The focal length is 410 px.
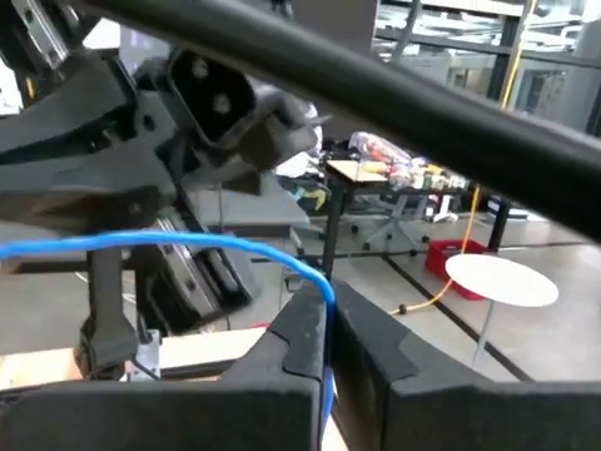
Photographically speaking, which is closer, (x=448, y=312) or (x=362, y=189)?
(x=362, y=189)

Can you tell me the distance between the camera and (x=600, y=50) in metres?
4.20

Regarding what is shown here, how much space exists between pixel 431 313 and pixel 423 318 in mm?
95

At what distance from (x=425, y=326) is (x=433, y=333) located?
7.2cm

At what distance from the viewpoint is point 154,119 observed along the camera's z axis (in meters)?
0.17

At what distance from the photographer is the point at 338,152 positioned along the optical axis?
2.66 metres

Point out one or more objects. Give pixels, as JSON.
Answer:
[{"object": "thin blue wire", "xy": [133, 237]}]

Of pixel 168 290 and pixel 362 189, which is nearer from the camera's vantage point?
pixel 168 290

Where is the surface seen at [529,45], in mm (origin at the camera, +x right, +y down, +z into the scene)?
(2245, -1768, 4008)

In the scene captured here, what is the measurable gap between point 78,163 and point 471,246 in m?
3.30

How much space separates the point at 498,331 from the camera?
2398 mm

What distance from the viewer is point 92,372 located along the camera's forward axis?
63.1 centimetres

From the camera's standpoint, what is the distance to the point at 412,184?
2.26 metres

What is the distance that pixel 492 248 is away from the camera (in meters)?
3.12

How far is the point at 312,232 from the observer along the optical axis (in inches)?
134.78

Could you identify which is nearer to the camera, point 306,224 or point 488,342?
point 306,224

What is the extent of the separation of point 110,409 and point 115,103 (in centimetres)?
15.0

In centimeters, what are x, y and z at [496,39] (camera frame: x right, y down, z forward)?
(182.0, -172.9, 378.5)
